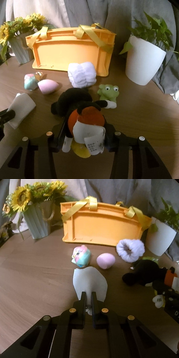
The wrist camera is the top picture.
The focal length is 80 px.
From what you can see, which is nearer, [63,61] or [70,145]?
[70,145]

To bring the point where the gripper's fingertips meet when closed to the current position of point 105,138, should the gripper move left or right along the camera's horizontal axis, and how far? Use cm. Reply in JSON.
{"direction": "right", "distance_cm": 2.6}

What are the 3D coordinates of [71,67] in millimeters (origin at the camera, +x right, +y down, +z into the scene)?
(-42, -51, 189)

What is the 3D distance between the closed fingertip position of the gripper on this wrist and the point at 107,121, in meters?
0.065

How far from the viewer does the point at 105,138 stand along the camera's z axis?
0.076 metres

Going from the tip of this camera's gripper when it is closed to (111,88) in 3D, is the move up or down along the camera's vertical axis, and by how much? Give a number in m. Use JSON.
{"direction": "up", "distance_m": 0.046}

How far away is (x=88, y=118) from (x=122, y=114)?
0.419 feet

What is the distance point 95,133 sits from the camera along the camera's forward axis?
0.244 ft

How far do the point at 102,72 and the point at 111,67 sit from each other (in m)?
0.102

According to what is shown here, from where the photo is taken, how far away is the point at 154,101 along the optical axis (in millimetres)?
220

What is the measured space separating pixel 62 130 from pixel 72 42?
21.6 cm

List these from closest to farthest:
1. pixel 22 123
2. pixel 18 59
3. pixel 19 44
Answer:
pixel 22 123 < pixel 19 44 < pixel 18 59

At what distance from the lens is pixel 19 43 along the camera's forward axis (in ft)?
0.810

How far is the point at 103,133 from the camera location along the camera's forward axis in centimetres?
7.6

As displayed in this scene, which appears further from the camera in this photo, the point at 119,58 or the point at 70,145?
the point at 119,58

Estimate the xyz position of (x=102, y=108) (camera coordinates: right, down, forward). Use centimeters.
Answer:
(2.9, 4.3, 18.8)

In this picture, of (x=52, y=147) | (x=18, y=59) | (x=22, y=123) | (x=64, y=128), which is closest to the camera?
(x=52, y=147)

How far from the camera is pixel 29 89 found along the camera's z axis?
0.637ft

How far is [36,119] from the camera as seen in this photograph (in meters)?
0.149

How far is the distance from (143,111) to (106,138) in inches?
6.77

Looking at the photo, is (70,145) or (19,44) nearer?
(70,145)

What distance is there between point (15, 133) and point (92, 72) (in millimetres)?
226

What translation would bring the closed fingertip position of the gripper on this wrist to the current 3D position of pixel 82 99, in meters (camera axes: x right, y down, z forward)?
(-0.003, -0.029, 0.003)

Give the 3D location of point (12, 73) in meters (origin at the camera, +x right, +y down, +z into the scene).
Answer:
(-0.359, -0.084, 0.270)

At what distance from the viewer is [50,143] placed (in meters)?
0.060

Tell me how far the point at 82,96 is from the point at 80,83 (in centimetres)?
7.1

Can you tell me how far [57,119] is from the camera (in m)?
0.156
